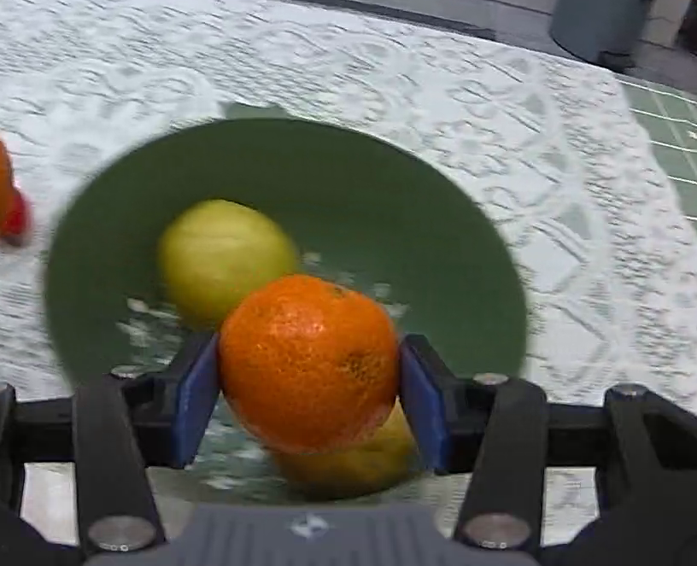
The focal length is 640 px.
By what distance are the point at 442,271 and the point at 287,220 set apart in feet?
0.277

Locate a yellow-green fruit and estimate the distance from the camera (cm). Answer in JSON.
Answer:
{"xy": [228, 259], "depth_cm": 28.0}

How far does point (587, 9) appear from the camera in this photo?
1.450 metres

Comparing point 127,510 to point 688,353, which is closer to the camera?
point 127,510

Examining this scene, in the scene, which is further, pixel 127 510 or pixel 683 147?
pixel 683 147

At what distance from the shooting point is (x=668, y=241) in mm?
432

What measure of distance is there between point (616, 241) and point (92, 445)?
0.411 m

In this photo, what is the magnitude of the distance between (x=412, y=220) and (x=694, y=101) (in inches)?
18.63

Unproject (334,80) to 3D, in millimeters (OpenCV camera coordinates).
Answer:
(-11, -160, 492)

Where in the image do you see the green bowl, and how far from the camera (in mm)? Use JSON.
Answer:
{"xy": [407, 185], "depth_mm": 312}

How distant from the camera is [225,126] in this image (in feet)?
0.994

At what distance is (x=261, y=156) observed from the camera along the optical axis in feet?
1.031

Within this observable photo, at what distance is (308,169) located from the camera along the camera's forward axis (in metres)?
0.320

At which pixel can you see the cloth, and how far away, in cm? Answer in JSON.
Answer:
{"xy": [237, 66], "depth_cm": 48.5}

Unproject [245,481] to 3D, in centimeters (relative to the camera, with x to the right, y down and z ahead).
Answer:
(-4.4, 8.9, 27.3)

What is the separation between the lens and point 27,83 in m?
0.429

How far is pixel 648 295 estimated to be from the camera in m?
0.392

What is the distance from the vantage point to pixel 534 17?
164.6cm

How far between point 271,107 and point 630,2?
1.328m

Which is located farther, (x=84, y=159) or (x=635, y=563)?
(x=84, y=159)
